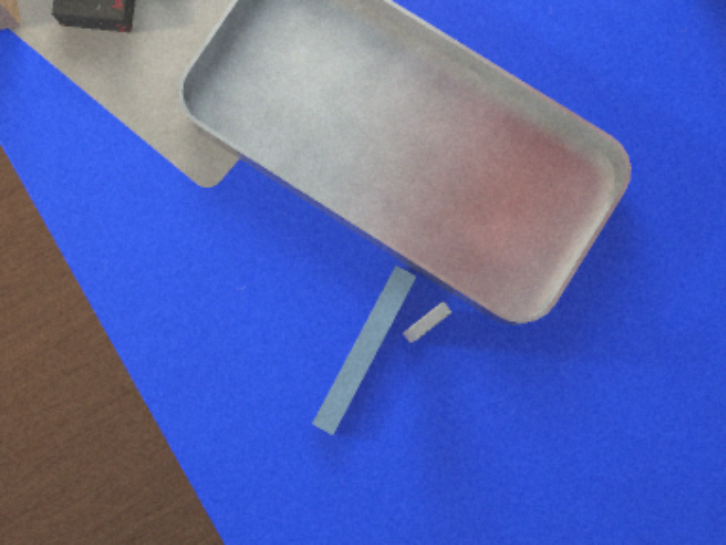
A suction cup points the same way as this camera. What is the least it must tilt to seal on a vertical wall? 83°
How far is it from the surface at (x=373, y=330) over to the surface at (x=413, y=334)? 5.1 centimetres
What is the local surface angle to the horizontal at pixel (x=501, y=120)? 0°
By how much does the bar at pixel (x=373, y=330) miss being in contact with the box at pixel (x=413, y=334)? 1.0 centimetres
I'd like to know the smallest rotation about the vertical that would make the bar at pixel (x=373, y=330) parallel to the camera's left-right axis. 62°
